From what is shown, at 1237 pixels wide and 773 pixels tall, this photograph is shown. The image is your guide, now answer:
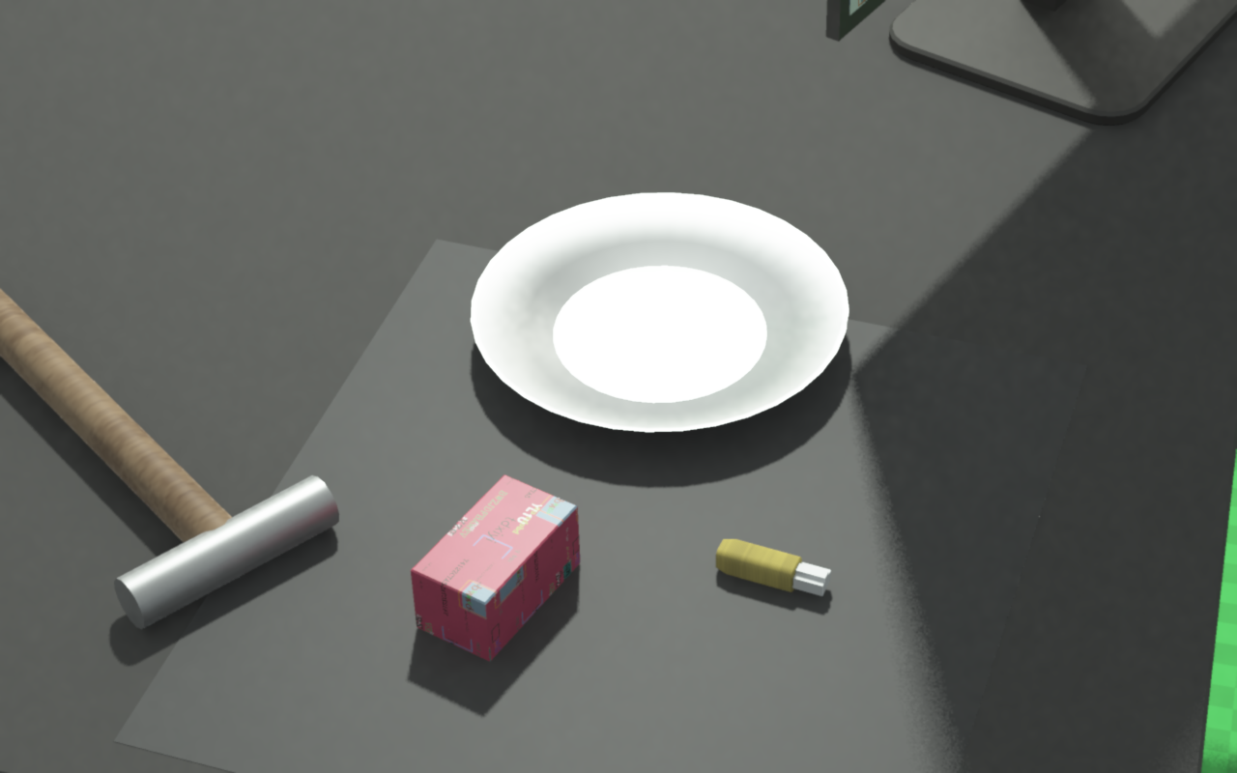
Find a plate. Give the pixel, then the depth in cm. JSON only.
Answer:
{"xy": [659, 312], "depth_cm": 138.0}

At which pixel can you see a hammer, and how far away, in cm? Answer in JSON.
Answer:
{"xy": [162, 485], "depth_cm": 125.7}

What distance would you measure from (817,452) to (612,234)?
0.644ft

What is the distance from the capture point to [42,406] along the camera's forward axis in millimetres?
1341

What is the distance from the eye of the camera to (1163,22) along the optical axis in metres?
1.570

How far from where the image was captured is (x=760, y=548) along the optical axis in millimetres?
1228

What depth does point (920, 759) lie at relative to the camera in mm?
1145

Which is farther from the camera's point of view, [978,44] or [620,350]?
[978,44]

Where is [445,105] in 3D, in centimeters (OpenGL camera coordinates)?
(-10.4, 16.8, -154.0)

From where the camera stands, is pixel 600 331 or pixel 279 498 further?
pixel 600 331

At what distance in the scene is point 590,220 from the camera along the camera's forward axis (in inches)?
55.89

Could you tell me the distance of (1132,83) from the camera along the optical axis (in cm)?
152.2

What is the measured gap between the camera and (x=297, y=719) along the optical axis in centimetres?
117.2

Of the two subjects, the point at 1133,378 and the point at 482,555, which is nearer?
the point at 482,555

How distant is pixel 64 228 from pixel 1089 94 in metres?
0.598

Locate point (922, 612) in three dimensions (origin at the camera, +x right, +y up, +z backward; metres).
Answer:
(0.143, -0.106, -1.213)

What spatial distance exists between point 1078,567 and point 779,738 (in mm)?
181

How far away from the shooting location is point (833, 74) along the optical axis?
61.19 inches

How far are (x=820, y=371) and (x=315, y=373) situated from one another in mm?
266
